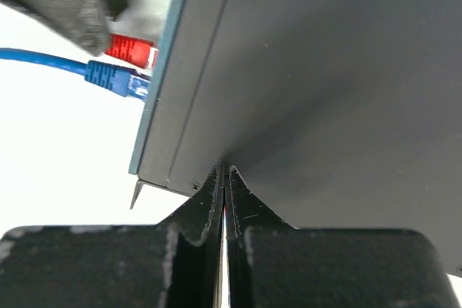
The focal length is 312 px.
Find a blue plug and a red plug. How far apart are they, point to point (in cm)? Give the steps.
Blue plug: at (117, 80), depth: about 13.7 cm
Red plug: at (131, 48), depth: about 15.0 cm
Offset across the image: about 1.8 cm
Depth offset = 15.0 - 13.7 = 1.3 cm
Straight-line distance = sqrt(offset across the image^2 + depth offset^2) = sqrt(1.8^2 + 1.3^2) = 2.2 cm
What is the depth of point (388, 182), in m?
0.148
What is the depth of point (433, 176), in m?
0.144
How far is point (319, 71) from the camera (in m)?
0.131
